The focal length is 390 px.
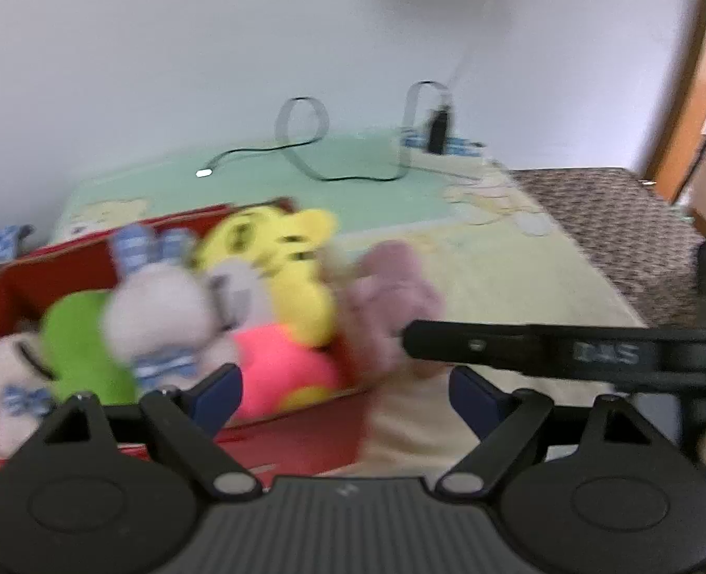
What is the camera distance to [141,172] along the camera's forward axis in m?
0.582

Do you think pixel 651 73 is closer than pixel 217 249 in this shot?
No

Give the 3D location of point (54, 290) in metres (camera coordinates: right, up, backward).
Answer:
(-0.275, -0.006, -0.280)

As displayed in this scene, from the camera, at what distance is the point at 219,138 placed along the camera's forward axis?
24.48 inches

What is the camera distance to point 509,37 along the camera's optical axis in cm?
62.6

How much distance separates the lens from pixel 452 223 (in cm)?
52.0

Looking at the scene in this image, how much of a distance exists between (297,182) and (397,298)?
0.977ft

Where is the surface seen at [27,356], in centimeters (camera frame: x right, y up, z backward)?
(-21.9, -4.9, -19.0)

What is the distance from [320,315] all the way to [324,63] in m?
0.526

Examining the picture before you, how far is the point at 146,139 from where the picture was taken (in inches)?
22.40

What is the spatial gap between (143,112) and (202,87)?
0.366 ft

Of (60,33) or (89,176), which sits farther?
(89,176)

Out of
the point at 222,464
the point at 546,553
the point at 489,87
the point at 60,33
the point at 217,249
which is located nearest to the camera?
the point at 546,553

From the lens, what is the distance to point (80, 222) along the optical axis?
0.482 m

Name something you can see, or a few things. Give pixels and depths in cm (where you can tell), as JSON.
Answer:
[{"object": "green plush", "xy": [77, 341], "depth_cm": 21.0}, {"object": "grey bunny", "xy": [156, 310], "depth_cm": 21.4}, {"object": "black cable", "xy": [306, 137]}, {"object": "brown patterned mat", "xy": [598, 210], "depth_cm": 82.0}, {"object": "white puppy", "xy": [8, 378]}, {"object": "red cardboard box", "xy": [77, 262], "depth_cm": 27.3}]

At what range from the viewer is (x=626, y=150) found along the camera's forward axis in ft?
3.235

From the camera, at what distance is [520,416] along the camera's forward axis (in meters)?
0.084

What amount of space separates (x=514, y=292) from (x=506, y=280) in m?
0.020
